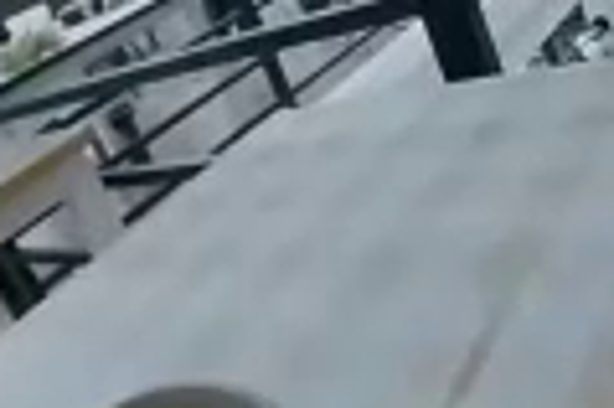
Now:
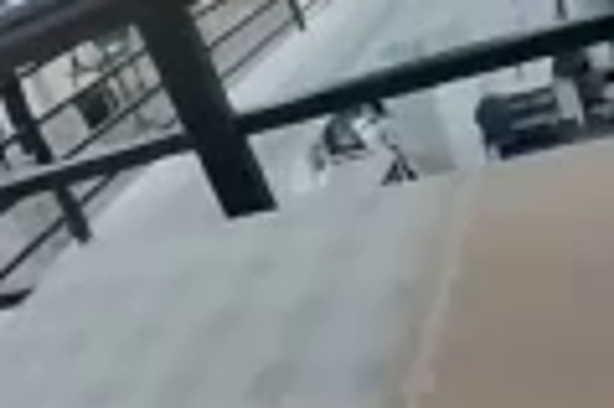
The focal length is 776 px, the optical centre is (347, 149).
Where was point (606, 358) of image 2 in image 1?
out of view
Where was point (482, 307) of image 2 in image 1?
out of view
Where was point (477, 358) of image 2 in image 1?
out of view
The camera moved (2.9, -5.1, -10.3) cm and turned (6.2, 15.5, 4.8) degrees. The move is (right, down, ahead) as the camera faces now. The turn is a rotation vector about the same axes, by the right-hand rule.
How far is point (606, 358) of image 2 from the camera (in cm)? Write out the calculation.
In image 1: out of view, so can't triangulate
Depth by eye ~ 37.7 cm
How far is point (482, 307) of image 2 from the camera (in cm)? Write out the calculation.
In image 1: out of view, so can't triangulate
Depth by eye ~ 45.7 cm
